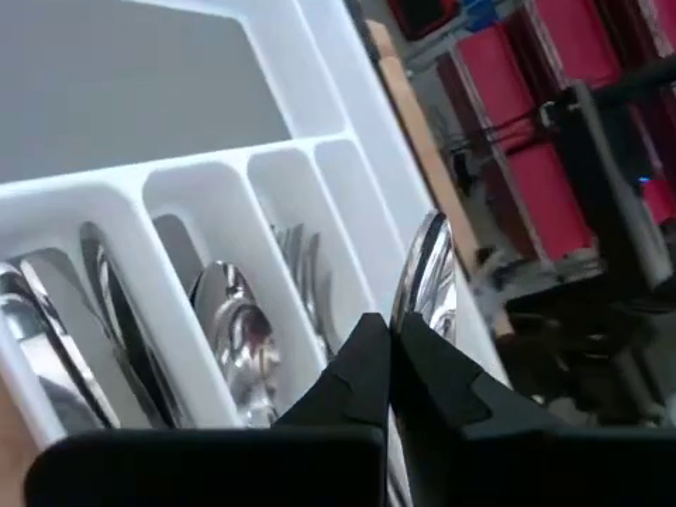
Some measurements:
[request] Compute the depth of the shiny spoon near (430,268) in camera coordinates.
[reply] roughly 11.7cm
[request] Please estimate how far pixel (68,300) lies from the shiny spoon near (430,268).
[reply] roughly 13.1cm
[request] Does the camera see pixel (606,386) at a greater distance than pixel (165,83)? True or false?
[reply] true
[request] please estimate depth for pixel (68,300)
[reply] roughly 16.4cm
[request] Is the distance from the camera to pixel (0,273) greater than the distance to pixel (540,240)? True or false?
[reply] false
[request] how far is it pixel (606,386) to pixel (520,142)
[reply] roughly 186.0cm
